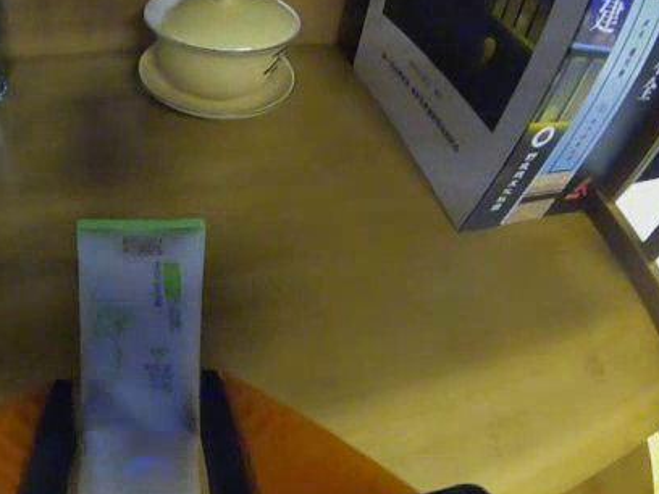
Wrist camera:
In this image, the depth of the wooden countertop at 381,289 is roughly 10.1 in.
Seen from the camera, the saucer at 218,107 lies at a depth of 11.5 in.
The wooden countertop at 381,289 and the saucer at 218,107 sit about 5.9 in from each other.
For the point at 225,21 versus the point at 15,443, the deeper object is the point at 225,21.
